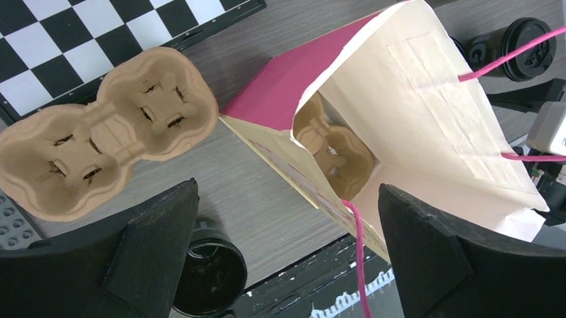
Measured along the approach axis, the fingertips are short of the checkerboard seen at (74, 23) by 22.8 cm.
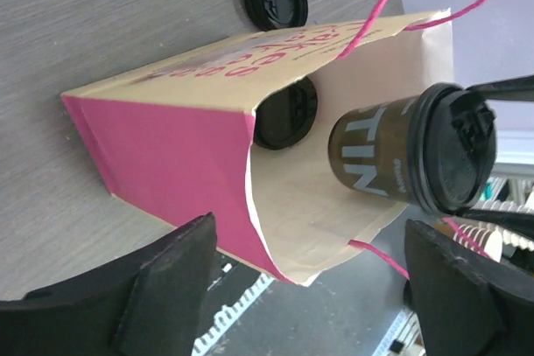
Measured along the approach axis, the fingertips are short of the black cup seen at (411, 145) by 7.2 cm.
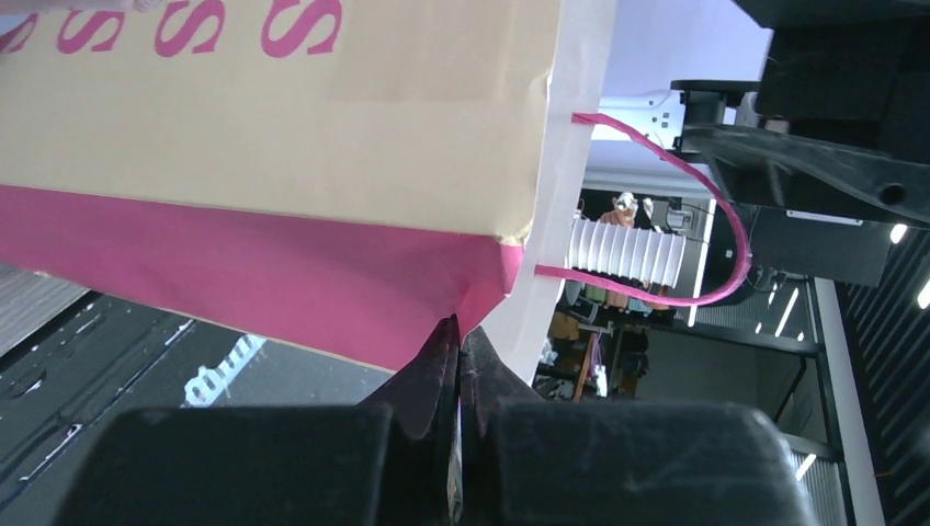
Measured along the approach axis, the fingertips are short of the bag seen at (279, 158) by 0.7 cm.
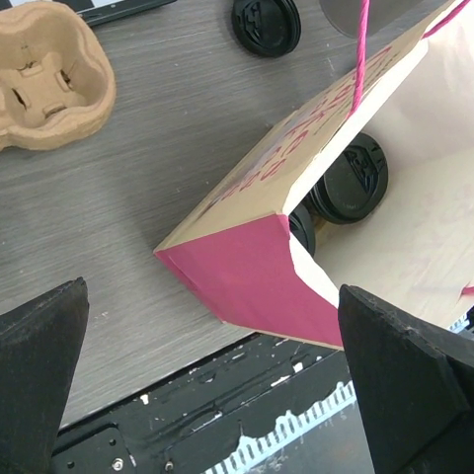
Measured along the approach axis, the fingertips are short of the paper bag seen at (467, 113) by 19.5 cm.
